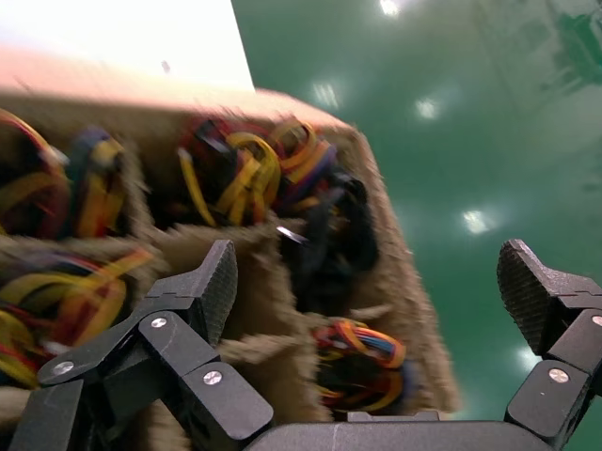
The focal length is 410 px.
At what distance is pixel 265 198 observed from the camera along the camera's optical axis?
34.5 cm

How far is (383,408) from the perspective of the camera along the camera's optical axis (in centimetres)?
32.1

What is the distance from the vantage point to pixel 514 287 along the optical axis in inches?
5.09

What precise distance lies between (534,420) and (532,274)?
0.195 ft

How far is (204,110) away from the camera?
0.32 meters

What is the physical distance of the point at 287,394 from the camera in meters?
0.30

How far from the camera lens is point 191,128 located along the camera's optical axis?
32.6cm

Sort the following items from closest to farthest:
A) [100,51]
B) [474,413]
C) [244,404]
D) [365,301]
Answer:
[244,404] → [365,301] → [100,51] → [474,413]

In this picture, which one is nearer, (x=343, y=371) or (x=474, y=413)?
(x=343, y=371)

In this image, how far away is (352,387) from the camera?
33.2 cm

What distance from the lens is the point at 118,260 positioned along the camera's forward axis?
268 mm

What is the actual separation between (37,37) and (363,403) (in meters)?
0.66

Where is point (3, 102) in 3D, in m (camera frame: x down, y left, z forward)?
(-0.073, 0.176, 0.260)

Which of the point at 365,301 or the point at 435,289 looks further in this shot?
the point at 435,289

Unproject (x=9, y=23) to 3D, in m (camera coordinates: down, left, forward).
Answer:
(-0.278, 0.399, 0.603)

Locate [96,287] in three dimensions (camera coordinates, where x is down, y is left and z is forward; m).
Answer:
(0.036, 0.118, 0.248)

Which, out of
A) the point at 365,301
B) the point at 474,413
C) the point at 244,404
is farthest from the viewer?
the point at 474,413

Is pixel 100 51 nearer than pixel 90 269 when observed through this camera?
No

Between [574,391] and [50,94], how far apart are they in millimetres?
307

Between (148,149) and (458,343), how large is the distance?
155.2 cm

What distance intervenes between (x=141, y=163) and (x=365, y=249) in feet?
0.61

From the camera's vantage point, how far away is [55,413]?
7.9 centimetres

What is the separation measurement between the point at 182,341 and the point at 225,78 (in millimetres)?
736
